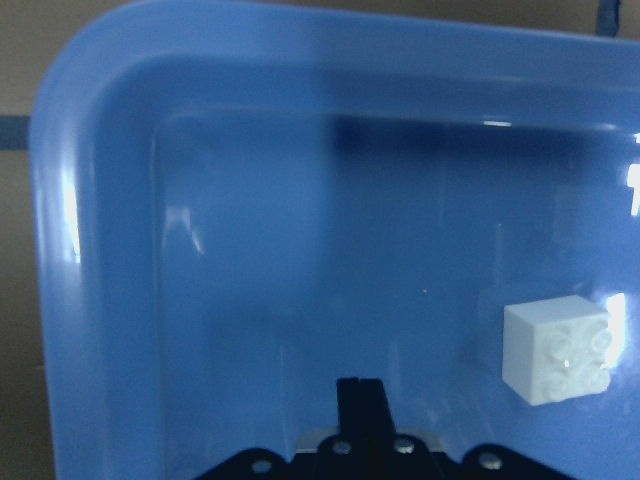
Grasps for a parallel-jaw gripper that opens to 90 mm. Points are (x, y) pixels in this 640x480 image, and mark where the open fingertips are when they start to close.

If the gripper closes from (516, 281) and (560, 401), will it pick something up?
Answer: Yes

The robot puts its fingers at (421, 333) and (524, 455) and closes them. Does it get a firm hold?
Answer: No

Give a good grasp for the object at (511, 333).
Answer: [[533, 411], [555, 266]]

